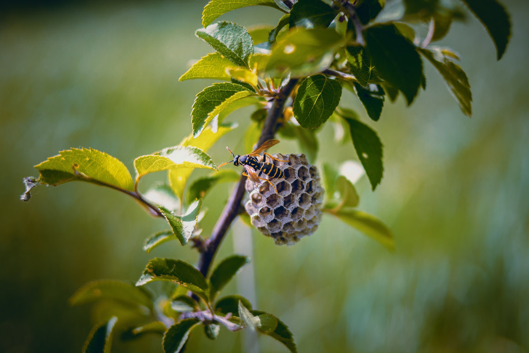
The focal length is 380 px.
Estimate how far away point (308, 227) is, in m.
0.106
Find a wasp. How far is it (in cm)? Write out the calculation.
Location: (258, 165)
Edge pixels: (222, 163), (284, 172)
Size in pixels = √((284 − 222)² + (172 − 163)²) = 63 px
Real size ≈ 1.7 cm
Depth = focal length × real size ÷ size in pixels = 380 × 1.7 ÷ 63 = 10.3 cm
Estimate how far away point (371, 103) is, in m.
0.094
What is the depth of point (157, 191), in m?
0.125
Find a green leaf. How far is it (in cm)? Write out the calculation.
Location: (84, 169)
Edge pixels: (34, 166), (130, 174)
Size in pixels = √((130 − 34)² + (174 − 166)²) = 96 px
Real size ≈ 2.3 cm
Depth = focal length × real size ÷ size in pixels = 380 × 2.3 ÷ 96 = 9.1 cm
